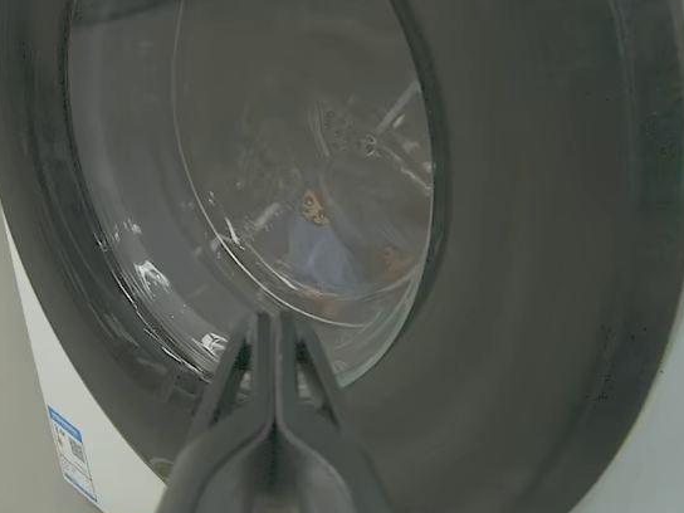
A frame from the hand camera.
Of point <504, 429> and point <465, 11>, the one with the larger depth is point <504, 429>.
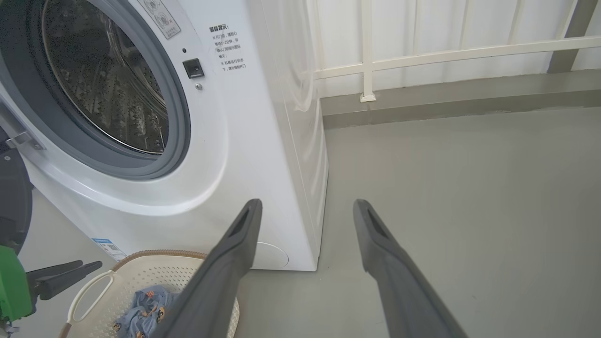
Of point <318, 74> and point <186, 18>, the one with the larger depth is point <318, 74>.
